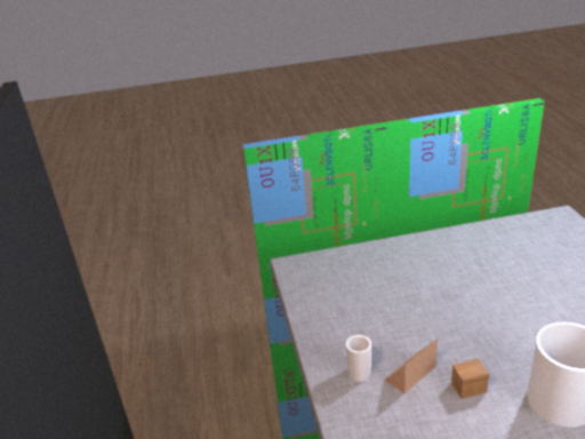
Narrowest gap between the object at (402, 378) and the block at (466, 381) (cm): 3.5
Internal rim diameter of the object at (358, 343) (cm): 3.1
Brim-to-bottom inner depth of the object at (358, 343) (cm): 5.3
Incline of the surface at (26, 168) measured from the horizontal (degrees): 90
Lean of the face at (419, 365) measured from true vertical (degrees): 0
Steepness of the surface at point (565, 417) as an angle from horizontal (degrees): 90
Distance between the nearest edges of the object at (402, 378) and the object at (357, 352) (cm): 2.2
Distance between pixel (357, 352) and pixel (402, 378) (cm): 7.4
